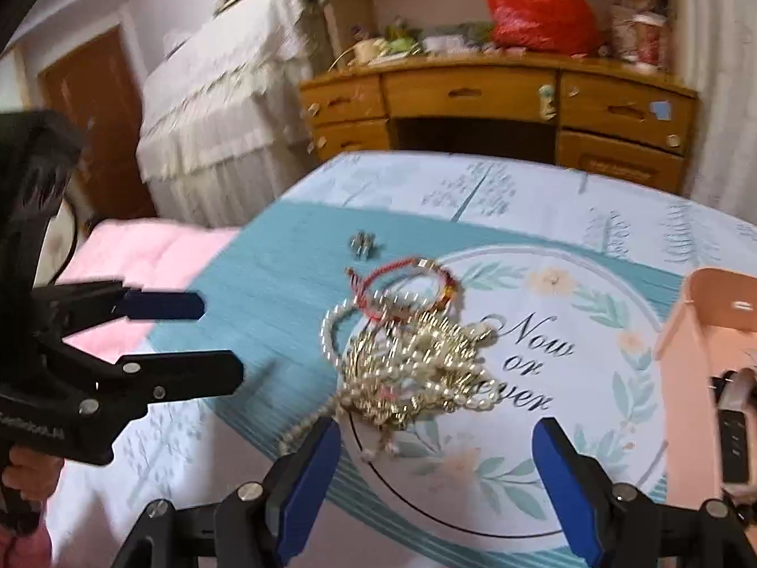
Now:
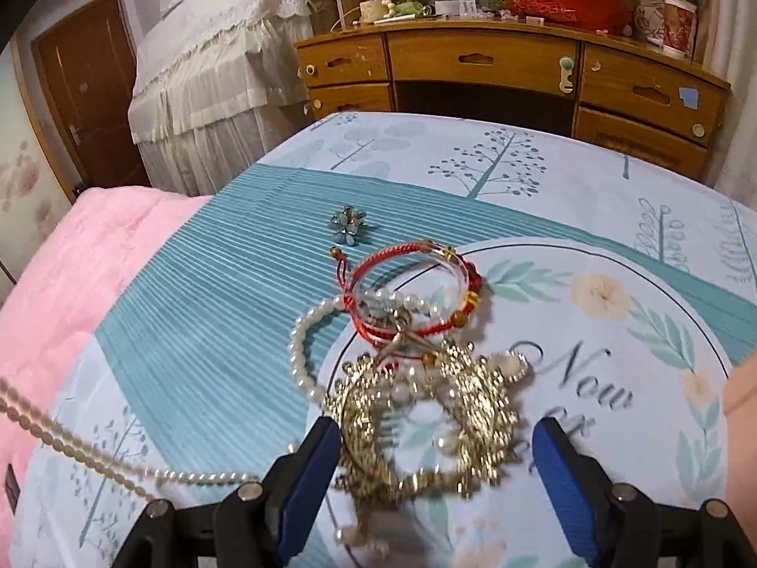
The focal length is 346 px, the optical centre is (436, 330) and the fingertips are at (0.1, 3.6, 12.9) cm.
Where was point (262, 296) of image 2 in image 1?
[297, 300]
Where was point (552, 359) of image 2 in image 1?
[511, 326]
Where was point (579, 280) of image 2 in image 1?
[534, 272]
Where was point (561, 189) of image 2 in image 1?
[526, 207]
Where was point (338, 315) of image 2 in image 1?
[356, 311]
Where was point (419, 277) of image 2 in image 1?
[414, 279]
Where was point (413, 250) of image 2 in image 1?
[406, 264]
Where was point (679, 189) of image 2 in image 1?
[631, 197]
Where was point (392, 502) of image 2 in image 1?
[399, 424]
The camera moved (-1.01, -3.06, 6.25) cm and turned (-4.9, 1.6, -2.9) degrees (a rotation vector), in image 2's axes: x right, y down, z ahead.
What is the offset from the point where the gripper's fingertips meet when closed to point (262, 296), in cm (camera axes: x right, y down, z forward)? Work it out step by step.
In image 1: (297, 300)
Lens distortion: large, but it has little effect on this depth
With the camera's turn undone = (297, 300) rotated by (4.9, -1.6, 2.9) degrees = (286, 262)
Shift in y = 262 - 296 = -34 px
Pixels from centre = 262 - 330 = -68 px
Depth = (focal length * move down - pixels from centre * move ahead) / shift = (346 * (-3.06) - (-68) * 6.25) / (-34) = (-1058.76 - (-425)) / (-34) = -633.76 / (-34) = 18.6 cm
Right of the camera ≈ -10.2 cm
Down from the camera ≈ -2.0 cm
Offset = (right, down, depth) - fingertips = (-10.2, -2.0, 18.6) - (0.1, 3.6, 12.9) = (-10.3, -5.6, 5.7) cm
Between the fingers? no
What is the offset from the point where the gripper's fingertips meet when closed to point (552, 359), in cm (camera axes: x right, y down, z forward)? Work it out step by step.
In image 1: (511, 326)
Lens distortion: small
With the camera's turn undone = (511, 326) rotated by (4.9, -1.6, 2.9) degrees = (502, 300)
Shift in y = 300 - 359 = -59 px
Pixels from centre = 300 - 330 = -30 px
Depth = (focal length * move down - pixels from centre * move ahead) / shift = (346 * (-3.06) - (-30) * 6.25) / (-59) = (-1058.76 - (-187.5)) / (-59) = -871.26 / (-59) = 14.8 cm
Right of the camera ≈ 5.2 cm
Down from the camera ≈ 1.3 cm
Offset = (right, down, depth) - fingertips = (5.2, 1.3, 14.8) - (0.1, 3.6, 12.9) = (5.1, -2.3, 1.9) cm
Between the fingers? no
